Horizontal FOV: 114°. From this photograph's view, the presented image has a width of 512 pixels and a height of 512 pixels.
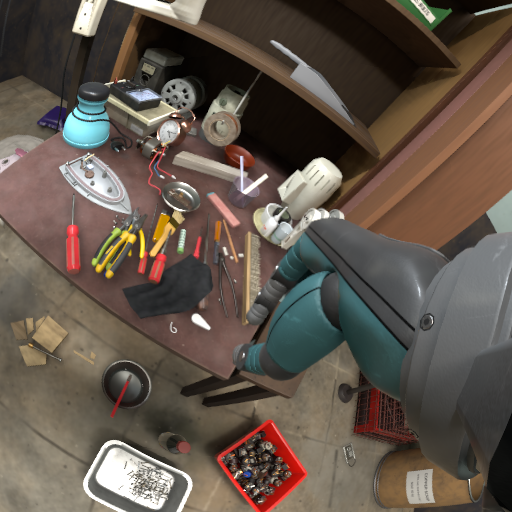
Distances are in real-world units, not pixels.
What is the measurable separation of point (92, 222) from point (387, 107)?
3.172 ft

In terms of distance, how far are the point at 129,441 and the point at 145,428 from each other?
7.2 centimetres

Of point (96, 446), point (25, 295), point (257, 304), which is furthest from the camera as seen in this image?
point (25, 295)

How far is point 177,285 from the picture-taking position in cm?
43.8

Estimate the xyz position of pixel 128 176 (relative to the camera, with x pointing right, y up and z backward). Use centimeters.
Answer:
(-28.6, 17.9, -51.1)

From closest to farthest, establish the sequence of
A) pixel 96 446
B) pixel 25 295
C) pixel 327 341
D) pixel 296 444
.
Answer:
pixel 327 341
pixel 96 446
pixel 25 295
pixel 296 444

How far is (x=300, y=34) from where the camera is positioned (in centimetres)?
65.0

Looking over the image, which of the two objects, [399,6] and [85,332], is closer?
[399,6]

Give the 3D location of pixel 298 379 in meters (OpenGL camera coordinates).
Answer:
(0.089, -0.260, -0.494)

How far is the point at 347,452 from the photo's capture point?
91.6cm

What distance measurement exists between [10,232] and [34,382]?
0.577m

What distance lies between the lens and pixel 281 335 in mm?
98

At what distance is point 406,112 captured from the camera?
1.862 feet

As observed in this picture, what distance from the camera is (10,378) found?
462 mm

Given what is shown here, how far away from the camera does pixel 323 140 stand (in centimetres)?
89.8

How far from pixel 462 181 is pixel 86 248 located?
2.082 ft

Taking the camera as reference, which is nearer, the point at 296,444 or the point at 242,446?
the point at 242,446

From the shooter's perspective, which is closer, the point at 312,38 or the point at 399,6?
the point at 399,6

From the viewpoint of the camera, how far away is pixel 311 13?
1.919ft

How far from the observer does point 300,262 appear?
0.497 ft

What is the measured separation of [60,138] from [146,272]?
1.392 ft

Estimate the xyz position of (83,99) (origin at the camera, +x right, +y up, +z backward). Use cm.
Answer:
(-37.4, 33.9, -39.7)
